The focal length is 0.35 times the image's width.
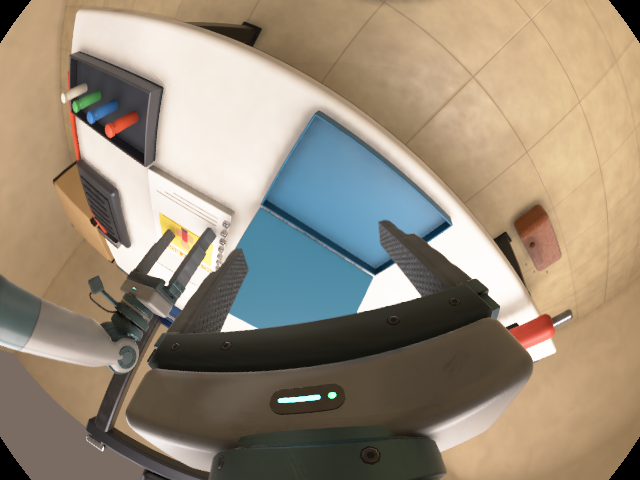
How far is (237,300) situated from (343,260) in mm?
172

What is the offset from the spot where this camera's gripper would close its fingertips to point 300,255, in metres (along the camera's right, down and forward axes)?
(-0.021, 0.017, 0.124)

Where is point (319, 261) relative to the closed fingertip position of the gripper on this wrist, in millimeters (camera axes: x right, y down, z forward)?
(7, 26, 133)

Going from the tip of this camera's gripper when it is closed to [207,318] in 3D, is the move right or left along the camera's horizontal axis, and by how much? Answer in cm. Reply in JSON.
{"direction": "left", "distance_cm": 5.9}

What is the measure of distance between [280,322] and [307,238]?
0.430ft

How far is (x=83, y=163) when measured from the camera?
0.357m

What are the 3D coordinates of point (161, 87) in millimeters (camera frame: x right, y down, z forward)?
(-229, -220, 217)

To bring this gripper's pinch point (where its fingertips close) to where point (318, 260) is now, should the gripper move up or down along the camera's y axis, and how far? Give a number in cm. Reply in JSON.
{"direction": "down", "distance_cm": 2.5}

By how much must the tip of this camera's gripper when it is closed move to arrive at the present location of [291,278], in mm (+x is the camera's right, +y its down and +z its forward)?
(-33, 50, 116)

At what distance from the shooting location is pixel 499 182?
0.855 meters

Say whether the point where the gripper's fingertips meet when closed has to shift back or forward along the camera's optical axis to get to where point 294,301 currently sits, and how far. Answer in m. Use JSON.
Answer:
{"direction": "forward", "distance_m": 0.114}

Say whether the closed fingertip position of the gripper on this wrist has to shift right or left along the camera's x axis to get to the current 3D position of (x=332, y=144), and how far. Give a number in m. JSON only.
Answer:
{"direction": "right", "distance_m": 0.022}

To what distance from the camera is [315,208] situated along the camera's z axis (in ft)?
1.046

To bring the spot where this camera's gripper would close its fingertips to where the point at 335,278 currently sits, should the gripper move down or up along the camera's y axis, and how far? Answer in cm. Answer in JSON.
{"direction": "down", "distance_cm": 5.4}

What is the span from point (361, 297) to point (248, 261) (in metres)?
0.188

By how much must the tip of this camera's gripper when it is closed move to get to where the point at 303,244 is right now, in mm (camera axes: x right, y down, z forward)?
(-16, 1, 127)

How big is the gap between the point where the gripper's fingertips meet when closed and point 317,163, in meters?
0.117

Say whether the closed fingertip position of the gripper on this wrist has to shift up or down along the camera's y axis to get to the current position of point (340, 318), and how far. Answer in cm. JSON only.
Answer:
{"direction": "down", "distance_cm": 2.1}

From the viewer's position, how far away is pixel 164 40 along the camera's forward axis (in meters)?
0.167

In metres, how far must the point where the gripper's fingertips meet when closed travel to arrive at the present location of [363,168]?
0.120
